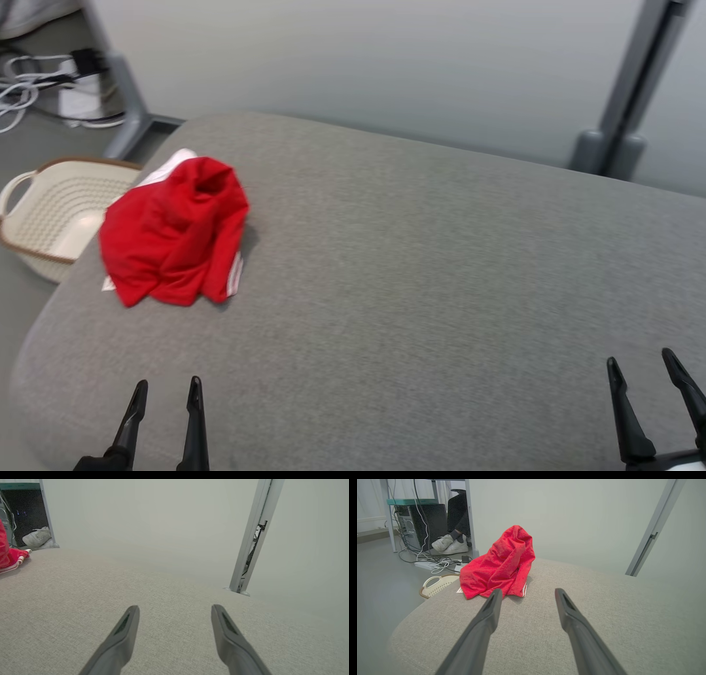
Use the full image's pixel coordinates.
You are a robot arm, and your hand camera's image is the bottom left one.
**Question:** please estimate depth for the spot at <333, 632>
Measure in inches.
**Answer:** 11 inches

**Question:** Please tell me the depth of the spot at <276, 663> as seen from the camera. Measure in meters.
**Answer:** 0.22 meters

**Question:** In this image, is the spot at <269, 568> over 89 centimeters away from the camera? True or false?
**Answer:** false

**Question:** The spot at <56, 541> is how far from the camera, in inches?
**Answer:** 31 inches

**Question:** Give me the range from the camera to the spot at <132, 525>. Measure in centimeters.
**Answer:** 62 centimeters

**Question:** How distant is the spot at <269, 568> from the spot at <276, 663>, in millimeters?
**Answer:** 336 millimeters

